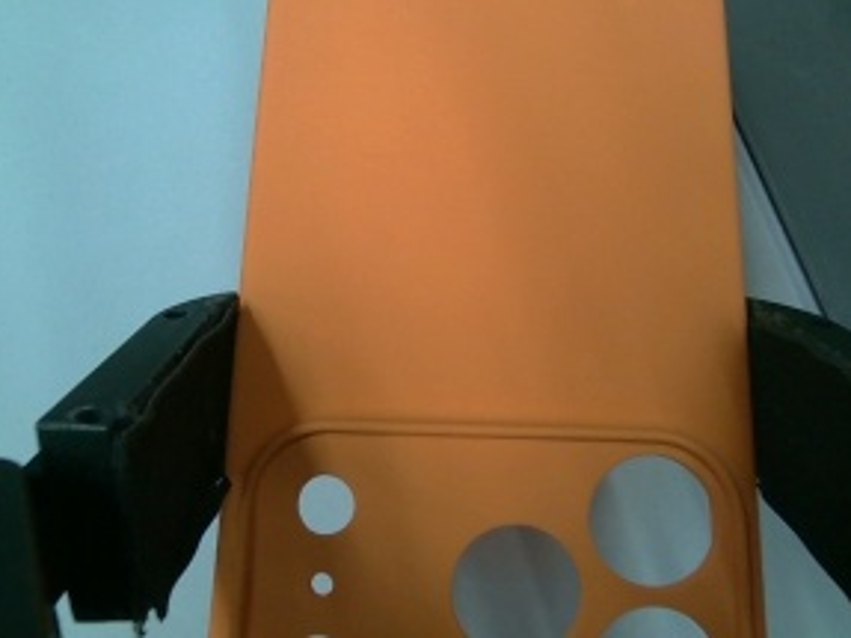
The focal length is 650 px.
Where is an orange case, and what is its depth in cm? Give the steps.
Position in the image: (493, 327)
Opposite edges: (244, 281), (739, 281)
Size in the image = 739 − 244 = 495 px
True size ≈ 7.2 cm
Depth = focal length × true size / size in the image = 650 × 7.2 / 495 = 9.5 cm
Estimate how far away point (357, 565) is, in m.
0.087
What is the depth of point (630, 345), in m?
0.092
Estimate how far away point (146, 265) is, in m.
0.156
